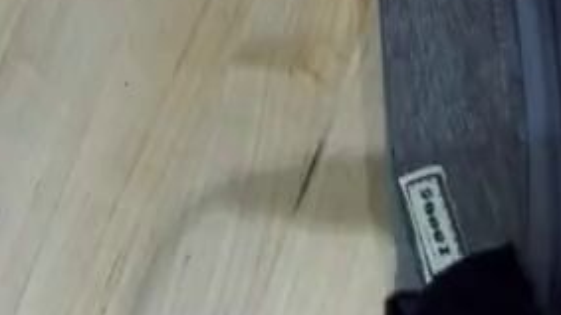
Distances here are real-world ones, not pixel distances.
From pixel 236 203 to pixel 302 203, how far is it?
2.6 cm

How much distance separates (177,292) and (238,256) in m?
0.03

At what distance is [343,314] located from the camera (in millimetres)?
269

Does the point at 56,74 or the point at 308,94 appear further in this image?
the point at 56,74

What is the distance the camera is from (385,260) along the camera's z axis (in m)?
0.27

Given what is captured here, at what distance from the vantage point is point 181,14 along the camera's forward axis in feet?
1.00

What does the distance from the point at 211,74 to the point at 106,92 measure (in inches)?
1.72

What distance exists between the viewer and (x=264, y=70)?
0.29m

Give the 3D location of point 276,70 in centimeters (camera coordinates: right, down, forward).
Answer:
(-0.1, -3.4, 29.1)

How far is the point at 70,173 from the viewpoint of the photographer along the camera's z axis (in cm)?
30.3

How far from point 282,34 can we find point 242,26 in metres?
0.02

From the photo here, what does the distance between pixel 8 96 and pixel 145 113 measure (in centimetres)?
5.9

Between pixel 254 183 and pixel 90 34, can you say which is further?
pixel 90 34

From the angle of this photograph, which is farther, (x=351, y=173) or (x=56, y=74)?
(x=56, y=74)

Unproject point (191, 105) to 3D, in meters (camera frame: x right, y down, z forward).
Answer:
(-0.035, -0.020, 0.297)

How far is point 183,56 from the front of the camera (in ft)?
0.99

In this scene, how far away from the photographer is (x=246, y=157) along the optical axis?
288 mm

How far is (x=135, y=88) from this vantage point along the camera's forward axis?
0.30 m

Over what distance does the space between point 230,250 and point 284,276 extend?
2.3 cm

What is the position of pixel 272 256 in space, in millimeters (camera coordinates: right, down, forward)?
(-3, 38, 279)

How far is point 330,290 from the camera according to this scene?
0.27m
